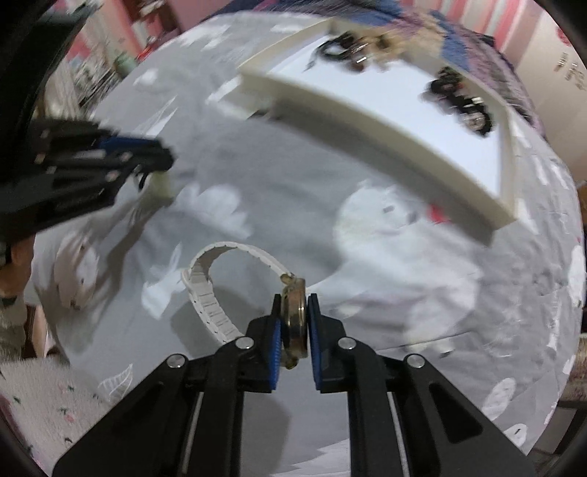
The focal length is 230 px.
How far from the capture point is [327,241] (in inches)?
7.30

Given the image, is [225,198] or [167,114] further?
[167,114]

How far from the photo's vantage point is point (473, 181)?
16.3 cm

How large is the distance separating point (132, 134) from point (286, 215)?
0.878 feet

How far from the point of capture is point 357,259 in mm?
180

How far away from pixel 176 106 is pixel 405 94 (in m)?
0.319

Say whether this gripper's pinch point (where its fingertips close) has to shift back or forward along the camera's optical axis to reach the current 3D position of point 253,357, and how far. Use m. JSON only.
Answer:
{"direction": "back", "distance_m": 0.058}

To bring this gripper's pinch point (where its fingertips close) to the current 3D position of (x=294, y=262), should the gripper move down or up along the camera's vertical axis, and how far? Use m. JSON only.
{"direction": "up", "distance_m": 0.019}

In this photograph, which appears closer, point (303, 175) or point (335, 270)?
point (335, 270)

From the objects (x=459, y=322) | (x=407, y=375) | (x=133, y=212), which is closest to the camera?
(x=407, y=375)

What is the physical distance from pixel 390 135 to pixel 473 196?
0.109 meters

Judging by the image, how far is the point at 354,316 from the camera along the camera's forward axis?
6.63 inches

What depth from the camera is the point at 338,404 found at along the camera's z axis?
0.148 metres

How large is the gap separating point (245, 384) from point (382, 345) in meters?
0.137

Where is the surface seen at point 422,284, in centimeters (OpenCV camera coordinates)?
(11.2, 3.8, 17.1)

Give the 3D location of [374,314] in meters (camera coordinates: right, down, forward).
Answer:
(0.065, 0.059, 0.168)

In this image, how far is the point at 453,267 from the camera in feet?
0.568

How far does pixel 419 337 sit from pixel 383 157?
174mm

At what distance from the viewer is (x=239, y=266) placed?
18.3 cm

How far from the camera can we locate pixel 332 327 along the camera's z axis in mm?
88

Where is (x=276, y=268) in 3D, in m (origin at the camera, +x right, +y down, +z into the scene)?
(-0.009, 0.014, 0.118)

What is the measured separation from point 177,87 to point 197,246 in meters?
0.274

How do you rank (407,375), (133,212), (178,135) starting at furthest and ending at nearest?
(178,135) → (133,212) → (407,375)

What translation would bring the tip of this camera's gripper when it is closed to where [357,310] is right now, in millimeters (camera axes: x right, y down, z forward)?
(49, 19, 40)

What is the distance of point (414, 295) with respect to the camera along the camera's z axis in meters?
0.169

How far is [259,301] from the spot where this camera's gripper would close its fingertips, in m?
0.055
